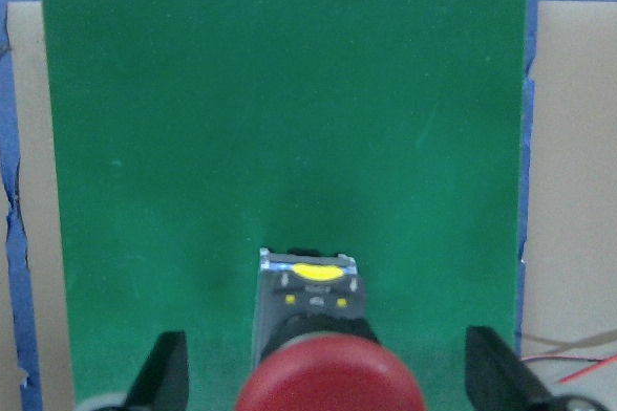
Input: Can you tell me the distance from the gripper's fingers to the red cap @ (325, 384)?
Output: ~4.0 cm
